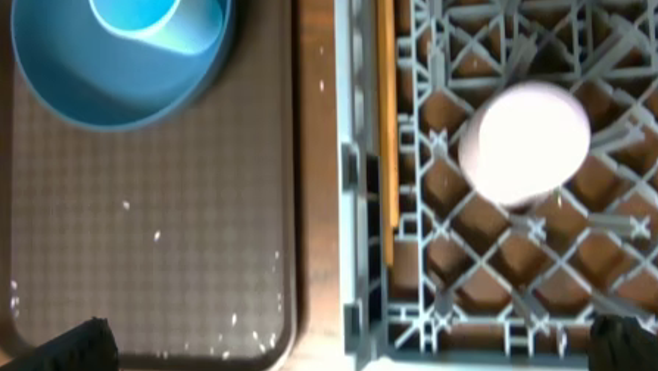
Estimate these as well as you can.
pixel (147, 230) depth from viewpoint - 42.4 centimetres
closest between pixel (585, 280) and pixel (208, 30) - pixel (585, 280)
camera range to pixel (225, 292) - 40.3 centimetres
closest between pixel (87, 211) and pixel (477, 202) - pixel (477, 202)
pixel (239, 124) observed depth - 40.7 centimetres
